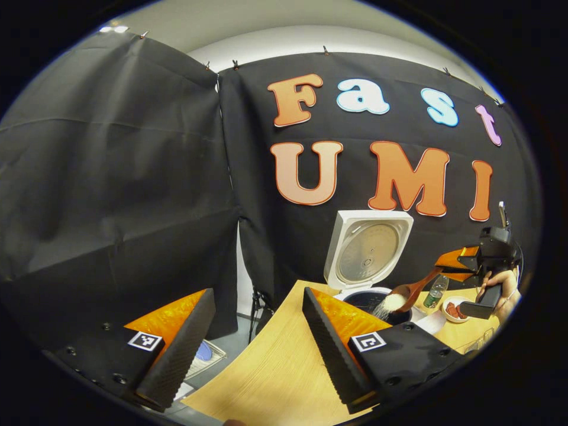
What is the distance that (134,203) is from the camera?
1.433ft

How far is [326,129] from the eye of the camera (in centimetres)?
71.2

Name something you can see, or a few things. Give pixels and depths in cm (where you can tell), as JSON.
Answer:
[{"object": "white rice cooker", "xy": [352, 293], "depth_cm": 49.7}, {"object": "wooden spoon", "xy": [410, 291]}]

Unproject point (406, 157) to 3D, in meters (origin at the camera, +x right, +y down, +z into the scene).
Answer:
(0.496, -0.244, 0.608)

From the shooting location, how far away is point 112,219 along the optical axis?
36.3 cm

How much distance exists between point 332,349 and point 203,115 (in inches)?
39.13

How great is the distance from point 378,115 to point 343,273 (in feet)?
2.283

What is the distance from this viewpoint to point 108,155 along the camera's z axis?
34.2 centimetres

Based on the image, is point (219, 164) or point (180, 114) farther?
point (219, 164)

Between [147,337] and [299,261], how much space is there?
37.30 inches

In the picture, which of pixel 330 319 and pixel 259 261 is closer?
pixel 330 319

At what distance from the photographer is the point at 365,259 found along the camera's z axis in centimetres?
46.4

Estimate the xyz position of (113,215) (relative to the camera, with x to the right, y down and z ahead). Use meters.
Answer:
(-0.469, 0.007, 0.370)

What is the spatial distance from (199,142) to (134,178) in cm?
37.7

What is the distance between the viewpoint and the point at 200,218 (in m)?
0.701

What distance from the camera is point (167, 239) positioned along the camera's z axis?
1.783 feet

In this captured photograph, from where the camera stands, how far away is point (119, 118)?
35.0 centimetres

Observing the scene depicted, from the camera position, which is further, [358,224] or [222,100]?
[222,100]
